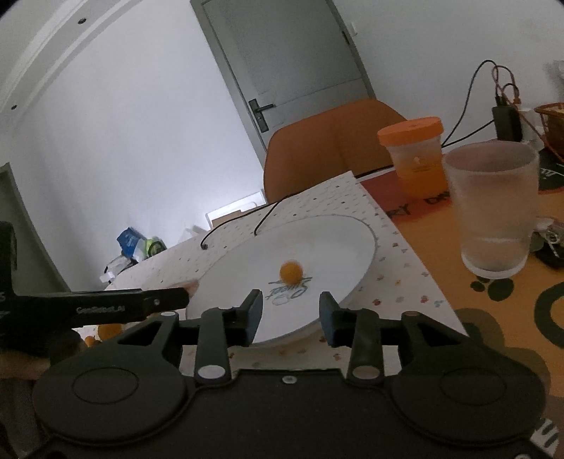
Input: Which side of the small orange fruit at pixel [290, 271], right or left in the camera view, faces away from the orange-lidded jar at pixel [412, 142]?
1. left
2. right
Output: 1
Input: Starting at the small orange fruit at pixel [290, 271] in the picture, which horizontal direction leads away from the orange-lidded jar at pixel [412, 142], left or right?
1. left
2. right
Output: 1
